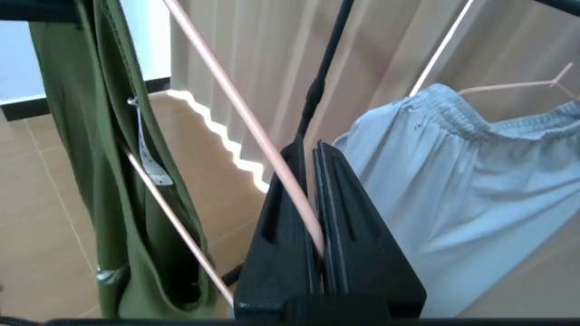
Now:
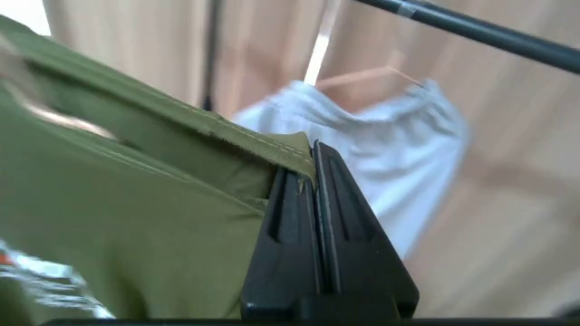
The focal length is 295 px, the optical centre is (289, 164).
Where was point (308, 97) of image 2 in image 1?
[449, 102]
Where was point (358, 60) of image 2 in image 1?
[487, 64]
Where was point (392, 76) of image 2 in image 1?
[526, 88]
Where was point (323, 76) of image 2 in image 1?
[439, 77]
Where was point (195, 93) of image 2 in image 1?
[296, 76]
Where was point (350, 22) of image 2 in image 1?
[488, 21]
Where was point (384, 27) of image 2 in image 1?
[532, 31]
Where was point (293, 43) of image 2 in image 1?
[413, 37]
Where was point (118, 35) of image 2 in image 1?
[235, 11]
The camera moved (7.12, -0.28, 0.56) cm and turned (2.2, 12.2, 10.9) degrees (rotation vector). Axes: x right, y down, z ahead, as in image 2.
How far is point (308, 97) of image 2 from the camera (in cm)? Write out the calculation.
Match in image 1: (449, 102)
Lens distortion: small
Without the rotation = (449, 102) rotated by (-2.2, -12.2, -10.9) degrees = (363, 97)
Disparity in x = 363 − 308 = 55 px
Pixels from centre = 363 − 289 = 74 px
Depth = (focal length × move right − pixels from centre × move ahead) ÷ disparity = (295 × 7.12 − 74 × 0.56) ÷ 55 = (2100.4 − 41.44) ÷ 55 = 2058.96 ÷ 55 = 37.4 cm
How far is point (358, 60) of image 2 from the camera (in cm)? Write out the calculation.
Match in image 1: (487, 64)
Lens distortion: small
Without the rotation = (487, 64) rotated by (-2.2, -12.2, -10.9) degrees = (387, 60)
Disparity in x = 387 − 358 = 29 px
Pixels from centre = 387 − 289 = 98 px
Depth = (focal length × move right − pixels from centre × move ahead) ÷ disparity = (295 × 7.12 − 98 × 0.56) ÷ 29 = (2100.4 − 54.88) ÷ 29 = 2045.52 ÷ 29 = 70.5 cm
